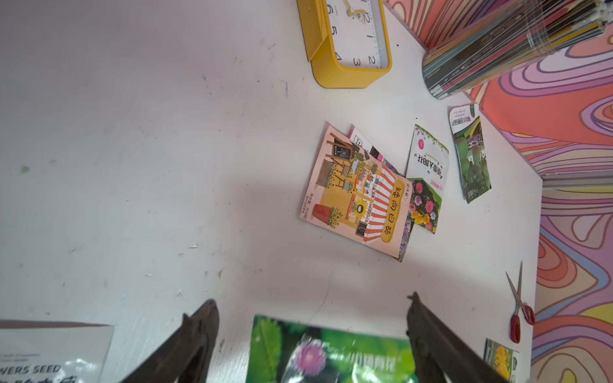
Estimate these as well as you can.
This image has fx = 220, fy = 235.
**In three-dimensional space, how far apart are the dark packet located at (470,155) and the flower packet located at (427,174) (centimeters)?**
Around 14.4 cm.

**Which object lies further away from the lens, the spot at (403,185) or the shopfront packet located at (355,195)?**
The spot at (403,185).

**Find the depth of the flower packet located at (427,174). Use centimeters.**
Around 37.2 cm.

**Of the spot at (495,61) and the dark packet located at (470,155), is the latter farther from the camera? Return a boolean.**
True

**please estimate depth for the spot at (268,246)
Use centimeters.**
Around 23.8 cm.

